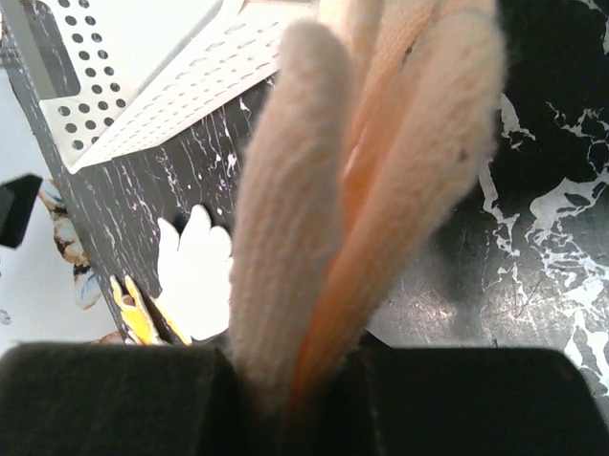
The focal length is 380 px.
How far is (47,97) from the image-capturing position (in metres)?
0.315

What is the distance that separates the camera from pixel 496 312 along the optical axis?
0.573ft

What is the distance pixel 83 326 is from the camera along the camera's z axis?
0.811 m

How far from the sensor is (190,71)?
162mm

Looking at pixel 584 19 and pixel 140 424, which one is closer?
pixel 140 424

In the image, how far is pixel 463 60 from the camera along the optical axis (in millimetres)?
62

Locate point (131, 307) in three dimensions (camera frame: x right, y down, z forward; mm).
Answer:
(-273, 126, 591)

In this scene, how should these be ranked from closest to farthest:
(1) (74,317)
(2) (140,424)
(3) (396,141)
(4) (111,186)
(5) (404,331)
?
1. (2) (140,424)
2. (3) (396,141)
3. (5) (404,331)
4. (4) (111,186)
5. (1) (74,317)

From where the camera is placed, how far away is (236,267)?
0.065m

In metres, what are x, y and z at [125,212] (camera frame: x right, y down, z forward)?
(-0.241, -0.021, 0.507)

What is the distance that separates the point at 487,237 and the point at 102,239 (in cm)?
63.8

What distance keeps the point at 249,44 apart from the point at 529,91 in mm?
110

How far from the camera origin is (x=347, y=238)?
6.7cm

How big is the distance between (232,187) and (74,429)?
0.279 meters

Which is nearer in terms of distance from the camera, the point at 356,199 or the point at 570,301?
the point at 356,199

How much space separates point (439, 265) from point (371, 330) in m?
0.074

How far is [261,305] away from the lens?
62 mm

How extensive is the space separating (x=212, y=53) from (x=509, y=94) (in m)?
0.117

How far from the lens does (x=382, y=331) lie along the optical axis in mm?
233

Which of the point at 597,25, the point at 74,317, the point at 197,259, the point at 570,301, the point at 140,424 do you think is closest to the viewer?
the point at 140,424

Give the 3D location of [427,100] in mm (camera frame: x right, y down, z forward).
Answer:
(21, -22, 65)

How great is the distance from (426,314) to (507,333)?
4.2cm

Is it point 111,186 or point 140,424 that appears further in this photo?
point 111,186
